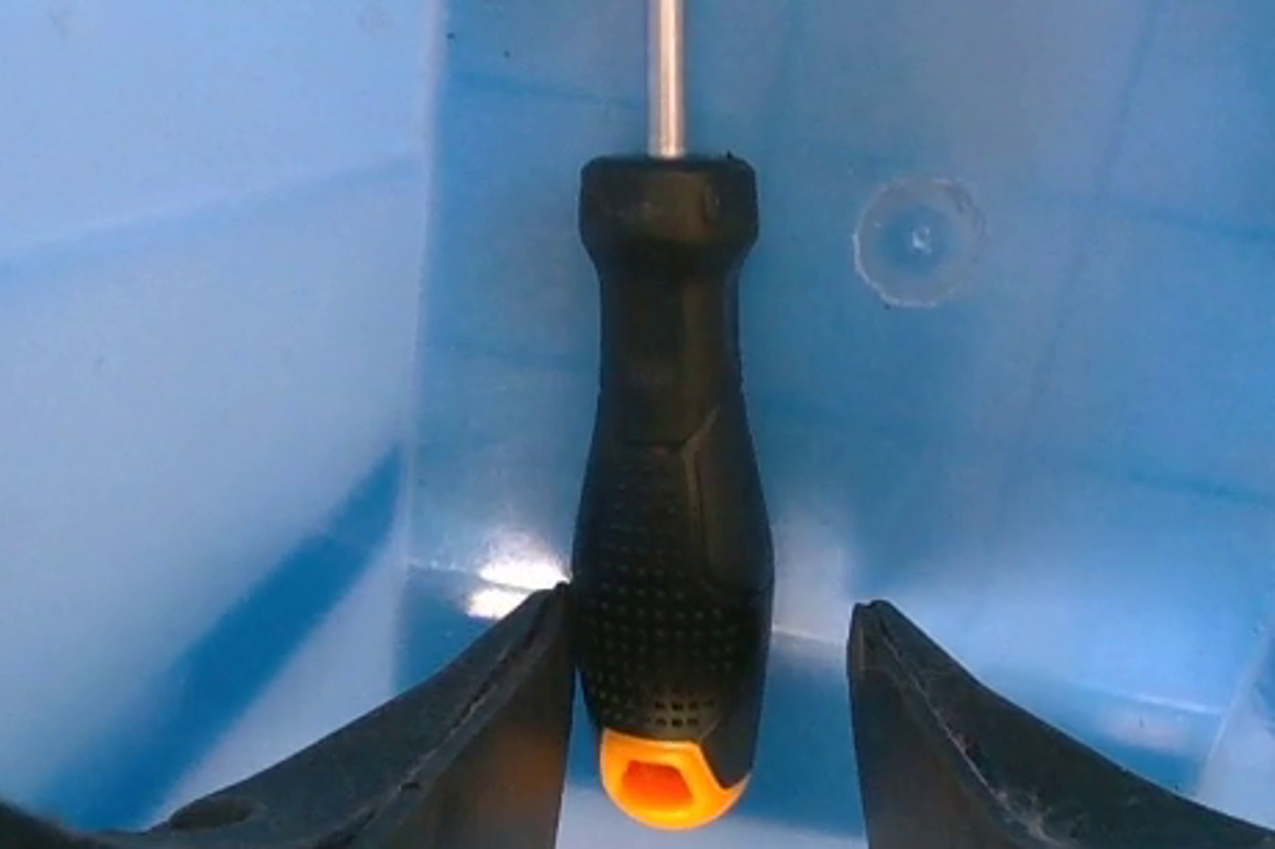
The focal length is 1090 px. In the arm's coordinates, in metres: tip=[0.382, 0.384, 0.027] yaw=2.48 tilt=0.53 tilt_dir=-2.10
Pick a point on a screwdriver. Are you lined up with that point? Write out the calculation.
Screwdriver: at (667, 571)
Spot straight below the gripper: (709, 619)
Offset right in the picture ≈ -0.003 m
Offset up in the picture ≈ 0.015 m
Picture right, in the arm's axes = (cos(yaw), sin(yaw)) = (cos(2.48), sin(2.48)) = (-0.789, 0.614)
Picture up, in the arm's axes = (-sin(yaw), cos(yaw)) = (-0.614, -0.789)
Move = offset right × picture right + offset up × picture up = -0.003 × (-0.789, 0.614) + 0.015 × (-0.614, -0.789) = (-0.007, -0.014) m
New position = tip + move = (0.382, 0.384) + (-0.007, -0.014) = (0.375, 0.370) m
Length of the move = √((-0.007)² + (-0.014)²) = 0.016 m
Lined up (within 0.02 m)? 0.016 < 0.02, so yes
